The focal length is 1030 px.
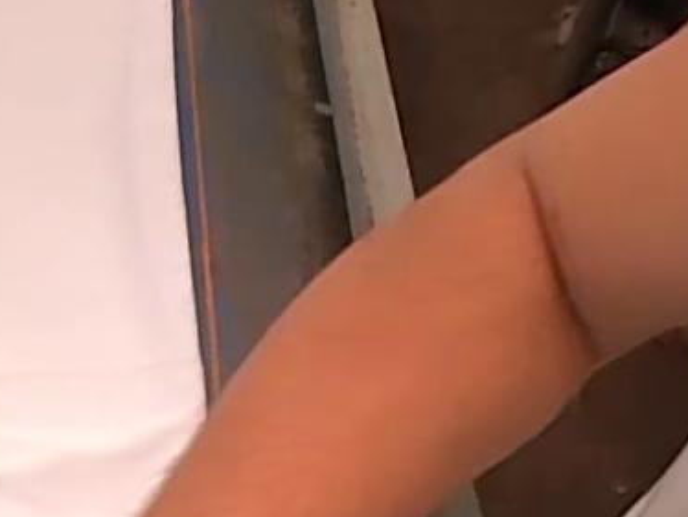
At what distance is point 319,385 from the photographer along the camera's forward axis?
346mm

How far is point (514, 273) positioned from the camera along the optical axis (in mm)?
356

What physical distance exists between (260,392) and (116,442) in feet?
0.586

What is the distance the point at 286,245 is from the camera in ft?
2.007

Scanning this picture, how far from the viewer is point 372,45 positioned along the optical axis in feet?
2.253

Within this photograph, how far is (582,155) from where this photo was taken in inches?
14.44

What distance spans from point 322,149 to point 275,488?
39.2 centimetres

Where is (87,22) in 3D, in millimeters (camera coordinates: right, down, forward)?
(-165, -152, 658)

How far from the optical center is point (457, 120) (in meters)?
1.874

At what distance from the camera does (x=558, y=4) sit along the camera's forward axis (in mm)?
2169

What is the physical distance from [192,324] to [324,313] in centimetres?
19.4

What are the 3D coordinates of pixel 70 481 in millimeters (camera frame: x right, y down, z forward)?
(-134, 110, 488)

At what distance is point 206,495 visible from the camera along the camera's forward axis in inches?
12.81

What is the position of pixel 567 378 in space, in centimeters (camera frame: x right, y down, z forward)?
(8.0, 4.4, 39.2)

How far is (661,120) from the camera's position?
1.151 feet

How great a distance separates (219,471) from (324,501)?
35 millimetres

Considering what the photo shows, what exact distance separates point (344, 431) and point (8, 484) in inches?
8.78
